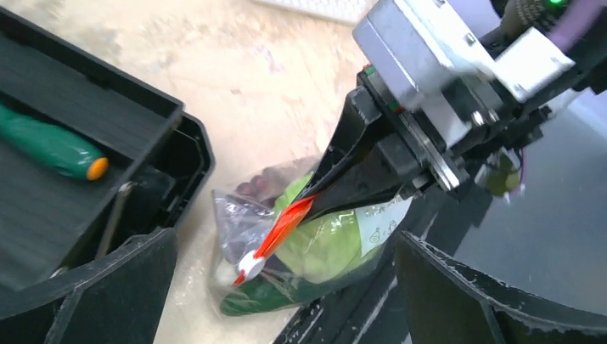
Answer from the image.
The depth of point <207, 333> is 390 mm.
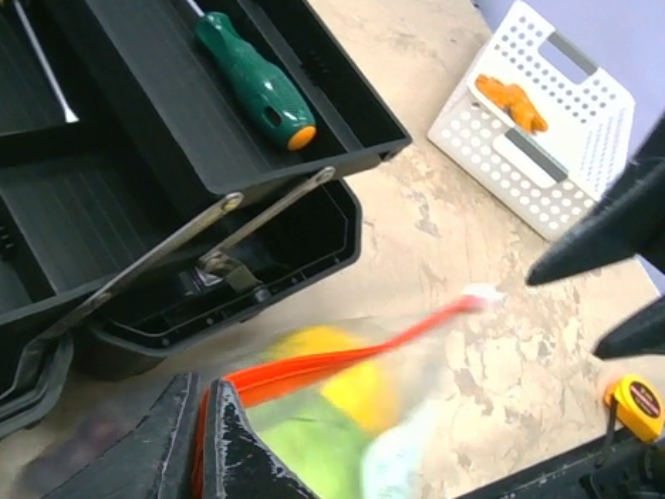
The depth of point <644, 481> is 602 mm.
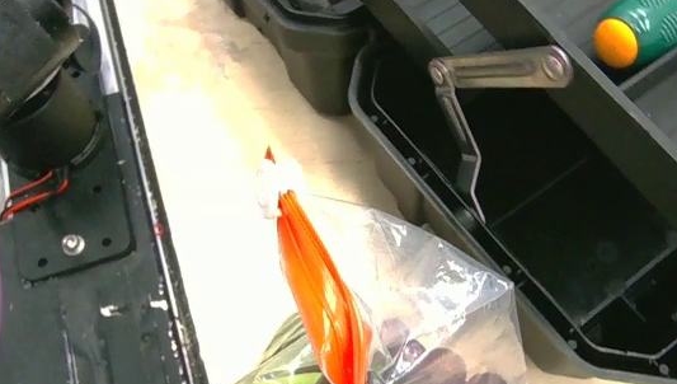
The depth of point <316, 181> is 379 mm.
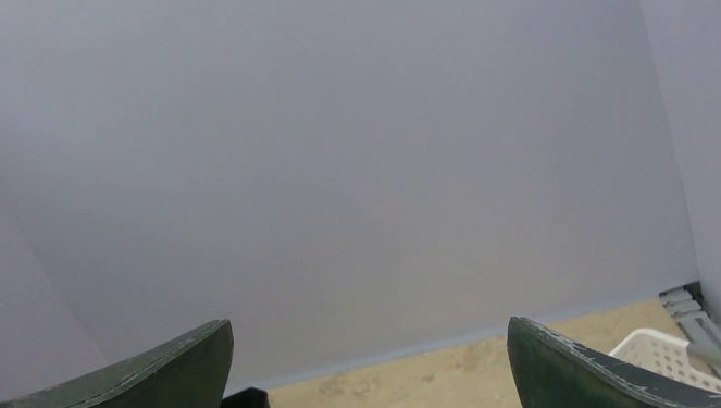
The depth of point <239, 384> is 1028 mm.
